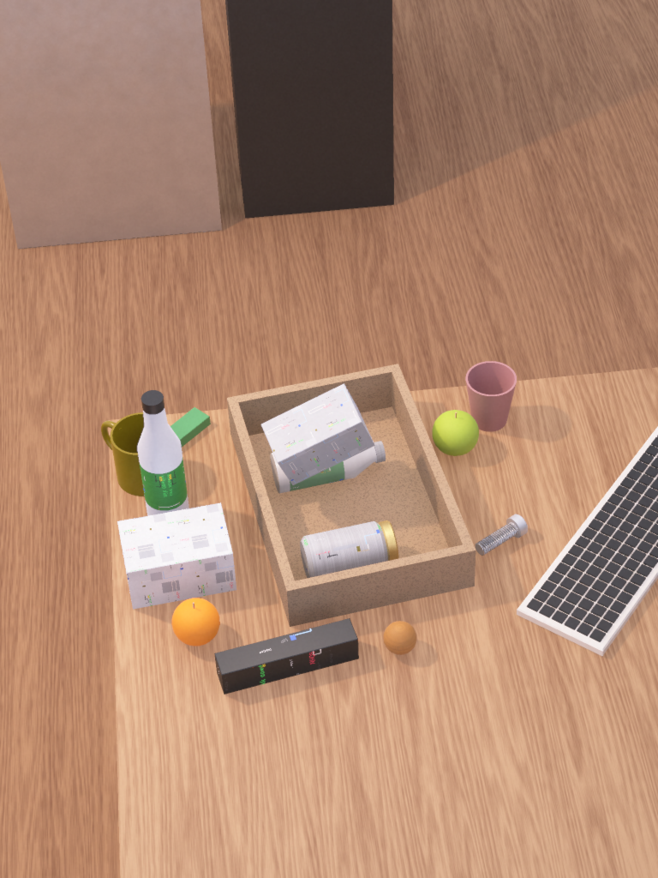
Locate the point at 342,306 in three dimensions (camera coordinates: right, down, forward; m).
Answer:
(0.028, -0.281, 3.829)

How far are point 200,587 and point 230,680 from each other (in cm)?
17.0

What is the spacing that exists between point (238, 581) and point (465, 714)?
1.241 feet

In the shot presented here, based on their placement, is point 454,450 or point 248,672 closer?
point 248,672

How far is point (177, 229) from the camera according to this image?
400.3cm

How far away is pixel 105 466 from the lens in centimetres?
351.9

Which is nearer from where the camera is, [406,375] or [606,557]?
[606,557]

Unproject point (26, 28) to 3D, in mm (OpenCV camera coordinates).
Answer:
(-603, -819, 3606)

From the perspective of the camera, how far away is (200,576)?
2440 millimetres

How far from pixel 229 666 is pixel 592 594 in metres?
0.50

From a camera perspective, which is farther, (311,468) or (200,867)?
(311,468)

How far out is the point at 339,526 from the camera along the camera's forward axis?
254.8 centimetres

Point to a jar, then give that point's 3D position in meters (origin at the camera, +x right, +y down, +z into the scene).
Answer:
(348, 548), at (0.026, 0.148, 2.438)

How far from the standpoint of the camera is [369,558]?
244.4cm

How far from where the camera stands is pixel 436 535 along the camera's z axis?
8.302ft

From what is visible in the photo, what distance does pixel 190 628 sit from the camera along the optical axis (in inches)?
93.32

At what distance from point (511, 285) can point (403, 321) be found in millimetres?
254

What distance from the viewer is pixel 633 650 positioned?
2.38m
